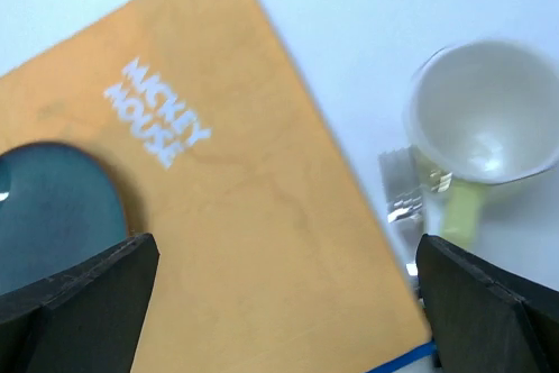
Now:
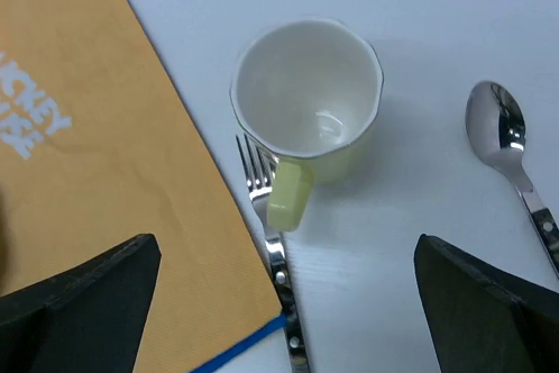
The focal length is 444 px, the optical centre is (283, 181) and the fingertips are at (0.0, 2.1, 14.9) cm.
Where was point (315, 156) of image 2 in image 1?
[503, 182]
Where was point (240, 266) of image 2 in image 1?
[381, 288]
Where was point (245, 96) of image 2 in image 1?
[428, 115]
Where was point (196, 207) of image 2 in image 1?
[334, 225]
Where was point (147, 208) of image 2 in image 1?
[284, 222]
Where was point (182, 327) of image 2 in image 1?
[319, 345]
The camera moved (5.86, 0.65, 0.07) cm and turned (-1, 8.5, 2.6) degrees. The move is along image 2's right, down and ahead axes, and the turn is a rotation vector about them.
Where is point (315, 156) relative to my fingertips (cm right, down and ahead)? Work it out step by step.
In image 1: (503, 182)
Lens distortion: small
Corrected for the turn = (503, 182) rotated by (1, -8.5, -2.6) degrees = (426, 166)
Disparity in x = 426 - 315 = 111 px
Pixels from centre = 426 - 283 = 143 px
Depth = (focal length * move right - pixels from centre * move ahead) / disparity = (444 * 5.86 - 143 * 0.07) / 111 = (2601.84 - 10.01) / 111 = 2591.83 / 111 = 23.3 cm
Right of the camera = (x - centre x) * depth / focal length = (315 - 283) * 23.3 / 444 = 1.7 cm
Down from the camera = (y - centre y) * depth / focal length = (156 - 181) * 23.3 / 444 = -1.3 cm
Offset = (right, down, depth) - fingertips = (1.7, -1.3, 23.3) - (0.0, 2.1, 14.9) = (1.7, -3.4, 8.4) cm
Would closing now pinch that exact spot? no
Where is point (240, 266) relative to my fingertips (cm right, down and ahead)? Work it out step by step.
In image 1: (381, 288)
Lens distortion: small
Corrected for the turn = (381, 288) rotated by (1, -8.5, -2.6) degrees = (318, 275)
Disparity in x = 318 - 240 = 78 px
Pixels from centre = 318 - 283 = 35 px
Depth = (focal length * move right - pixels from centre * move ahead) / disparity = (444 * 5.86 - 35 * 0.07) / 78 = (2601.84 - 2.45) / 78 = 2599.39 / 78 = 33.3 cm
Right of the camera = (x - centre x) * depth / focal length = (240 - 283) * 33.3 / 444 = -3.2 cm
Down from the camera = (y - centre y) * depth / focal length = (266 - 181) * 33.3 / 444 = 6.4 cm
Offset = (right, down, depth) - fingertips = (-3.2, 6.4, 33.3) - (0.0, 2.1, 14.9) = (-3.2, 4.3, 18.4) cm
Would closing now pinch that exact spot? no
